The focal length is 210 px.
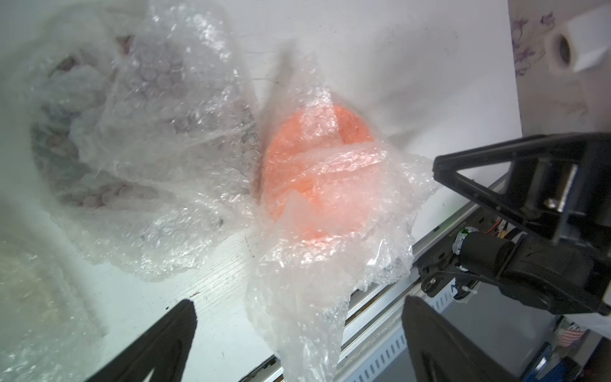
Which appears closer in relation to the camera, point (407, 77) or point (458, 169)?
point (458, 169)

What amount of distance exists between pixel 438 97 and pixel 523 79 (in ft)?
1.010

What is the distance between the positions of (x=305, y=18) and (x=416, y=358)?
0.279 m

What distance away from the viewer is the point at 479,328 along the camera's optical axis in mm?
427

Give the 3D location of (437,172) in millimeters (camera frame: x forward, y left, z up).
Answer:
(173, -109, 12)

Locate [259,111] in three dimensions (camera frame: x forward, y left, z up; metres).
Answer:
(0.220, 0.045, 0.074)

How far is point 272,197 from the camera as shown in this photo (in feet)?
0.672

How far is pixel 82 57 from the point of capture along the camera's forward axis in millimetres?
152

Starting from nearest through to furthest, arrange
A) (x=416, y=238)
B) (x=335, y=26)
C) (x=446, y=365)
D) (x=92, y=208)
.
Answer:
(x=446, y=365), (x=92, y=208), (x=335, y=26), (x=416, y=238)

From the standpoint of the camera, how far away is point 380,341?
323 millimetres

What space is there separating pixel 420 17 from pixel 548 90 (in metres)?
0.365

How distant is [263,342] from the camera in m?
0.253

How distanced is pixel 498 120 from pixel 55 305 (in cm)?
61.5

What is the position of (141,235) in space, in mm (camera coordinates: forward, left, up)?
(159, 120, -33)

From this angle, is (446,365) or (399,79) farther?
(399,79)

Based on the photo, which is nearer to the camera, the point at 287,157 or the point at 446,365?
the point at 446,365

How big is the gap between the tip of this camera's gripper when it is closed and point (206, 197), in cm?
11.9

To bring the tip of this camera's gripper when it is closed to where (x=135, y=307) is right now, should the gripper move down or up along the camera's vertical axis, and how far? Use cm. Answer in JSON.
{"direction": "down", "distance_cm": 5.4}

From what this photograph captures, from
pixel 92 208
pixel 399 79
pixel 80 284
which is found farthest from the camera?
pixel 399 79

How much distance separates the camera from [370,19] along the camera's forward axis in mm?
260

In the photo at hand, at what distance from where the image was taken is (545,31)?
1.306 feet

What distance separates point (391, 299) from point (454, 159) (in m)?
0.241

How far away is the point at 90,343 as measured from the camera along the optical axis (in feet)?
0.597

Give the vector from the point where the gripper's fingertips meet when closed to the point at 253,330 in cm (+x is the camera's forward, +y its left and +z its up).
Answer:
(15.1, 5.7, -10.3)

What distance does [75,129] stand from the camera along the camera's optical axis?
145 millimetres

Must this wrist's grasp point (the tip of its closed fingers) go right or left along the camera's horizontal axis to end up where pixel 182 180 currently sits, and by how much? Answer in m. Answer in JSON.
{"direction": "left", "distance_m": 0.094}

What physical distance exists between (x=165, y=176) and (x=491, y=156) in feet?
0.787
